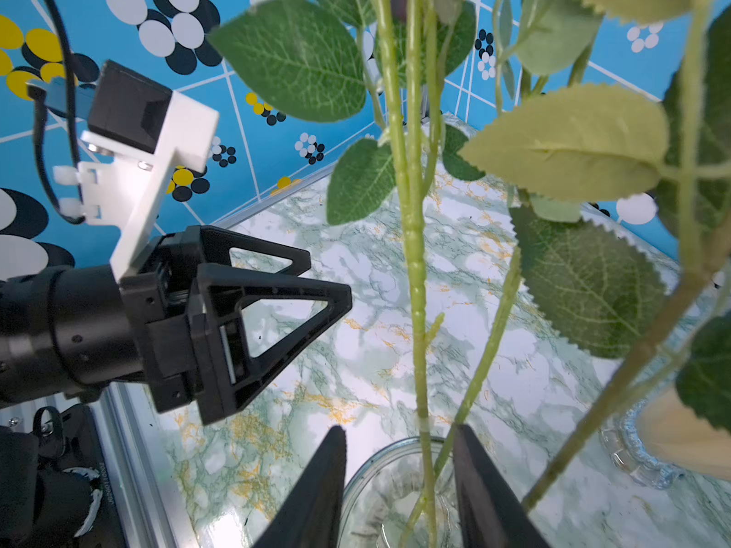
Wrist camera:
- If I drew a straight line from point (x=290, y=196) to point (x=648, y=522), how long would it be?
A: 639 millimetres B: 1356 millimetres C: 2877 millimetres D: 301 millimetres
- A
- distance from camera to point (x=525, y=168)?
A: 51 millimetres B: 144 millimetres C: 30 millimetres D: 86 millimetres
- D
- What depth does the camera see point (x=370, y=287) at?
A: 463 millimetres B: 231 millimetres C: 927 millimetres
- A
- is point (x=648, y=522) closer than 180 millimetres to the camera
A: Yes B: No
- B
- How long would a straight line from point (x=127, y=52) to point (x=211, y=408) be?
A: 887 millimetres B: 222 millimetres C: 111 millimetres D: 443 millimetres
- D
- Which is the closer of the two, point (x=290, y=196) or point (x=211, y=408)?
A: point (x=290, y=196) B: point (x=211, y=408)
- B
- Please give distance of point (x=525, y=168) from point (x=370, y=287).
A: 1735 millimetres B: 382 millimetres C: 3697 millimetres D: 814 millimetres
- B
